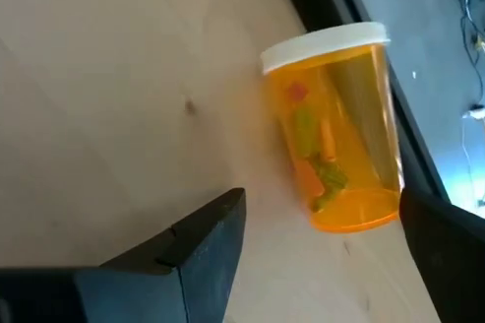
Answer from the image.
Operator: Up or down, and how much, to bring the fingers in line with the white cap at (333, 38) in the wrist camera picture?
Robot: 2.1 in up in the wrist view.
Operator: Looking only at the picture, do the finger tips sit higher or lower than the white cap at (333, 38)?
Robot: The finger tips are lower in the picture.
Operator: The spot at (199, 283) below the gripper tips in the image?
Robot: Yes.
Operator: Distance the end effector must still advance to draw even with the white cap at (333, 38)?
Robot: Around 0.4 in to go.
